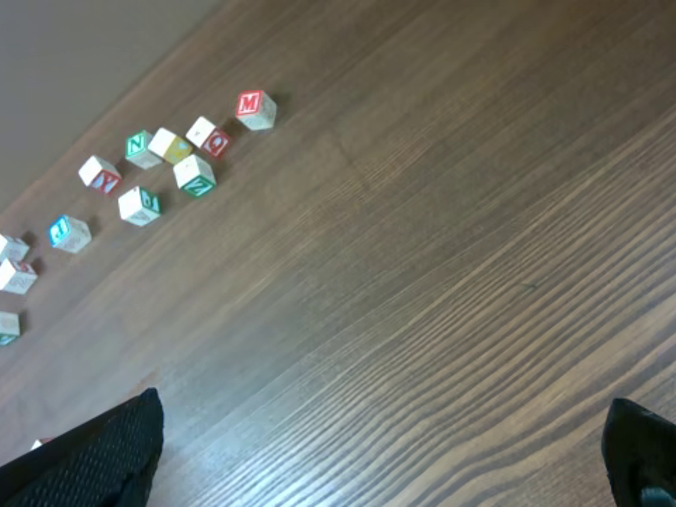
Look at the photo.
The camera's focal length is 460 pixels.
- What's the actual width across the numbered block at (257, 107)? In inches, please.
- Looks like 1.7 inches.
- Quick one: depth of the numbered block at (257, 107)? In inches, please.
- I'd say 19.5 inches.
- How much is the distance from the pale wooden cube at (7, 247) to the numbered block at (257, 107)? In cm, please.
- Approximately 38.4 centimetres.
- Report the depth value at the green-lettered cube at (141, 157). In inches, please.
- About 21.6 inches.
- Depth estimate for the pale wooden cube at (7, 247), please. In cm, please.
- 57.9 centimetres from the camera.
